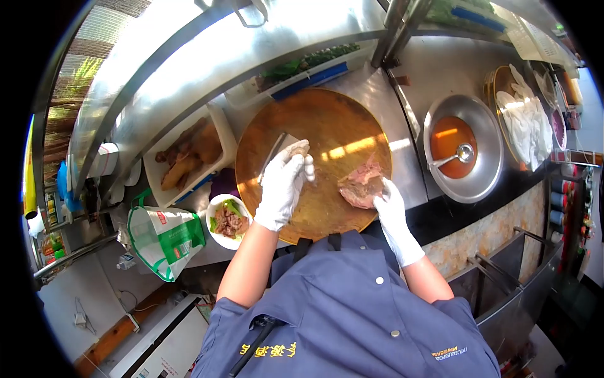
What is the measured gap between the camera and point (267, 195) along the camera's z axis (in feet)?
1.135

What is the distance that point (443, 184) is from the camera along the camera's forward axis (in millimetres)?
503

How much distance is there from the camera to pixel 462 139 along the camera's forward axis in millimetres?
567

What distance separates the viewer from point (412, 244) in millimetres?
408

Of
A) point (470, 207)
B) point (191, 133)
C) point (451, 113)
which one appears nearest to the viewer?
point (451, 113)

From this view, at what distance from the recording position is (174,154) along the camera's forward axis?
59.7 centimetres

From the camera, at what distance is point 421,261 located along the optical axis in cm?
37.9

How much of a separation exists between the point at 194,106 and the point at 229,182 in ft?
0.979

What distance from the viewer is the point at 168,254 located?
1.675 ft

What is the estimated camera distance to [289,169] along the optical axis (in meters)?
0.334

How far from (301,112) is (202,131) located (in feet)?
1.263

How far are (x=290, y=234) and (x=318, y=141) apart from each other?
28.6 cm

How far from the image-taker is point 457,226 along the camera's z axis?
1.401 m

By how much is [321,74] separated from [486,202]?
174.7 centimetres

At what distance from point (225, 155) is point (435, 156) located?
2.247ft

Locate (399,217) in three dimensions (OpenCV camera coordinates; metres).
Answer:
(0.194, 0.048, 0.438)

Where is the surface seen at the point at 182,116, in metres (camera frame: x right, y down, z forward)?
(-0.355, -0.212, 0.381)

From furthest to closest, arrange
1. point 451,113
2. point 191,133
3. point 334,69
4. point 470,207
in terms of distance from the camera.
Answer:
point 470,207 → point 191,133 → point 451,113 → point 334,69

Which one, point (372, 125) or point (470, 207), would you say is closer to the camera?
point (372, 125)

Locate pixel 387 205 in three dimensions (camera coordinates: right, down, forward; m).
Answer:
(0.167, 0.019, 0.455)

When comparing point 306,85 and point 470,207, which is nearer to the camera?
point 306,85

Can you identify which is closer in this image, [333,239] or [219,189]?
[333,239]

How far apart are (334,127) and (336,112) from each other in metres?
0.047
